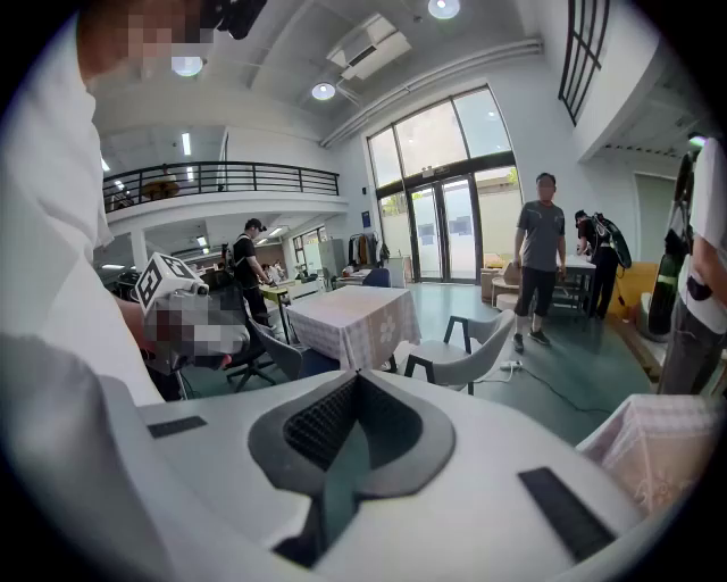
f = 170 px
depth reading for the point at <272, 223> - 16.6ft
farther object (the point at <400, 139> | the point at <300, 300>) - The point at <400, 139>
larger camera distance the point at <352, 240> or the point at <290, 265> - The point at <290, 265>
greater camera distance (the point at <501, 364>, the point at <365, 242>) - The point at <365, 242>
